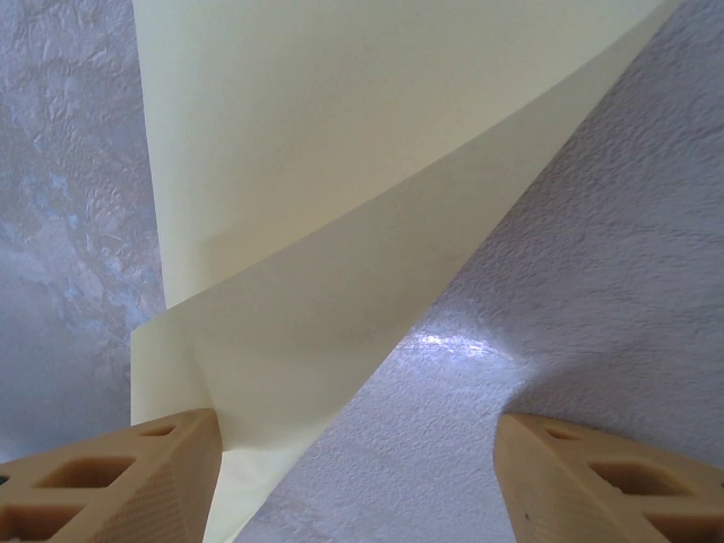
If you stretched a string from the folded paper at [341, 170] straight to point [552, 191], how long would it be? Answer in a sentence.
That's roughly 3.5 cm.
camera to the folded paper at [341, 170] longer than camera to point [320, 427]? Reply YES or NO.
NO
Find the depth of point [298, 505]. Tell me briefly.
Roughly 12.8 cm from the viewpoint.
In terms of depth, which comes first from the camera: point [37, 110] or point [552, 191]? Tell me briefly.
Closer: point [552, 191]
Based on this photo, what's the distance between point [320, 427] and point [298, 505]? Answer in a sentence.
My estimate is 4.0 cm.
